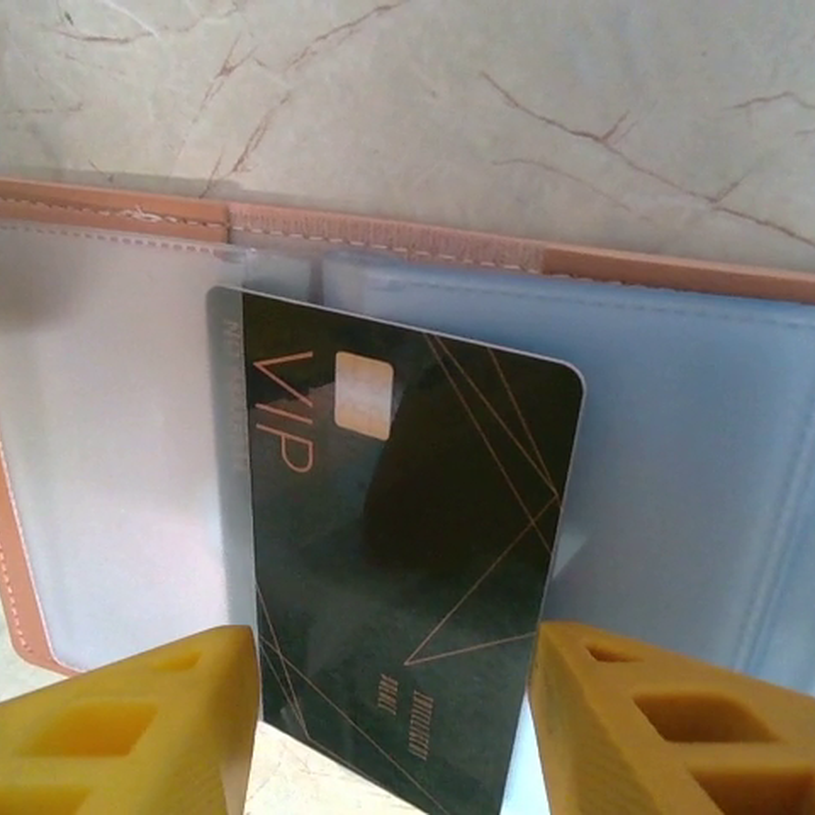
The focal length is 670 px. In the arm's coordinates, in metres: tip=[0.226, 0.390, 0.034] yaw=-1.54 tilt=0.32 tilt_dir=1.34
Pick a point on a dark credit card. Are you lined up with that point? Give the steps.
Dark credit card: pixel (410, 459)
Where the gripper would land: (409, 622)
Gap right in the picture: about 0.001 m
Gap up in the picture: about 0.028 m
Picture right, in the arm's axes = (cos(yaw), sin(yaw)) = (cos(-1.54), sin(-1.54)) = (0.031, -1.000)
Picture up, in the arm's axes = (-sin(yaw), cos(yaw)) = (1.000, 0.031)
Move = gap right * picture right + gap up * picture up = 0.001 * (0.031, -1.000) + 0.028 * (1.000, 0.031) = (0.028, 0.000) m
Target = tip + move = (0.226, 0.390) + (0.028, 0.000) = (0.254, 0.390) m
Length of the move = sqrt(0.028^2 + 0.000^2) = 0.028 m
Lined up (within 0.02 m)? 0.028 >= 0.02, so no
